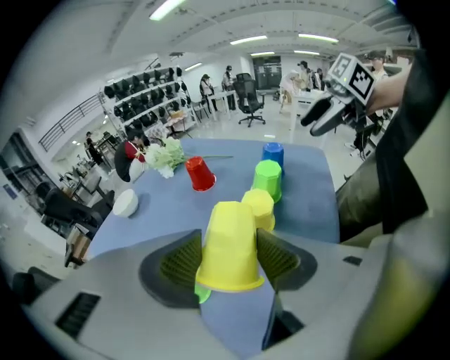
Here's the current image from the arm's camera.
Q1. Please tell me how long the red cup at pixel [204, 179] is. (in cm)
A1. around 10 centimetres

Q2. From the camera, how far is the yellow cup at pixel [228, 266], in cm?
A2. around 8 centimetres

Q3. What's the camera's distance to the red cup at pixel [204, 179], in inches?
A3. around 11 inches

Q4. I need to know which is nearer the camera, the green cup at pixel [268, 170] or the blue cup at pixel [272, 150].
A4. the green cup

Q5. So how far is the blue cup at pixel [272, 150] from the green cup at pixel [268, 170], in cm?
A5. around 7 centimetres

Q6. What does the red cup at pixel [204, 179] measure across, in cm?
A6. around 5 centimetres

